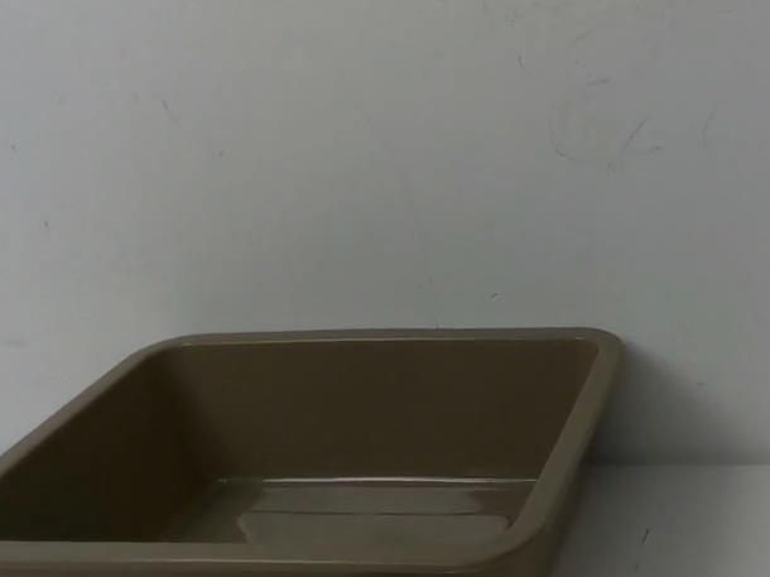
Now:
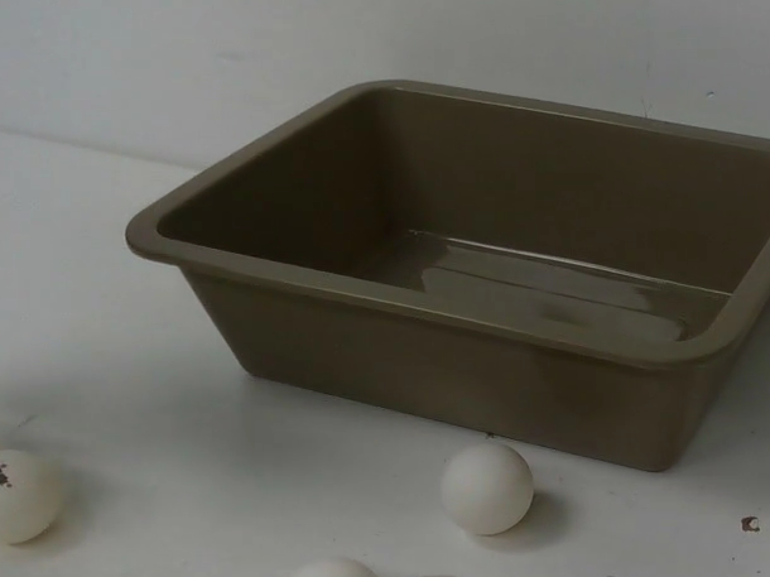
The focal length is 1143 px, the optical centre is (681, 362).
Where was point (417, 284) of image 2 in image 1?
[235, 534]
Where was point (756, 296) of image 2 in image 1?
[560, 481]
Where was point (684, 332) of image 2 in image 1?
[507, 526]
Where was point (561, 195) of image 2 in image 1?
[366, 416]
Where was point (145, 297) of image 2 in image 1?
out of view
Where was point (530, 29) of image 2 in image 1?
[309, 267]
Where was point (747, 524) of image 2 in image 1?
out of view
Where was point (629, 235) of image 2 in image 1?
[440, 442]
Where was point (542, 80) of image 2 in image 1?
[329, 311]
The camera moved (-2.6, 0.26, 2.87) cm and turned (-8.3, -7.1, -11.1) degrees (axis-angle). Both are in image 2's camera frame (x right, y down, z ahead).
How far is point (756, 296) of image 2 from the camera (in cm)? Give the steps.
Match in image 1: (560, 481)
Lens distortion: small
With the camera's turn undone = (560, 481) rotated by (8.3, 7.1, 11.1) degrees = (697, 304)
Disparity in x = 697 - 756 = -59 px
Pixels from centre = 697 - 681 = 16 px
Depth = (focal length * move right - pixels from centre * move ahead) / disparity = (1143 * (-2.6) - 16 * 2.87) / (-59) = (-2971.8 - 45.92) / (-59) = -3017.72 / (-59) = 51.1 cm
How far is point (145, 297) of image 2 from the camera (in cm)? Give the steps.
Match in image 1: out of view, so can't triangulate
Estimated depth ≈ 67.7 cm
